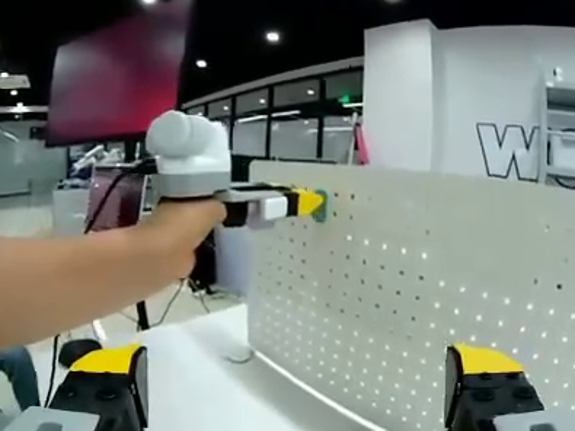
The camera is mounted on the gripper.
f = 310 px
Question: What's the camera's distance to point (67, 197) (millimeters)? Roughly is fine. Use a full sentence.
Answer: The z-distance from the camera to point (67, 197) is 3190 millimetres.

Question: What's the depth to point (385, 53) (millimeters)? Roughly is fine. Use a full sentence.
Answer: The estimated depth of point (385, 53) from the camera is 2500 millimetres.

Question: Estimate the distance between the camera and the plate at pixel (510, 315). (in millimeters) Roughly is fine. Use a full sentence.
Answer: The distance from the camera to the plate at pixel (510, 315) is 236 millimetres.

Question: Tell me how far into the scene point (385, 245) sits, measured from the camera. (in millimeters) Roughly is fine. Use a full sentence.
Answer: The depth of point (385, 245) is 345 millimetres.

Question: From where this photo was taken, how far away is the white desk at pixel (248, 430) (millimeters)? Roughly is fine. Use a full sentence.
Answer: Along the camera's viewing axis, the white desk at pixel (248, 430) is 364 millimetres out.

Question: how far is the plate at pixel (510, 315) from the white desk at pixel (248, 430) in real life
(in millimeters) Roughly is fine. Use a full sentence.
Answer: Between the white desk at pixel (248, 430) and the plate at pixel (510, 315), the distance is 372 millimetres.

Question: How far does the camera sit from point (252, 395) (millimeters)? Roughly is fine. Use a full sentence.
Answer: The estimated depth of point (252, 395) from the camera is 444 millimetres.

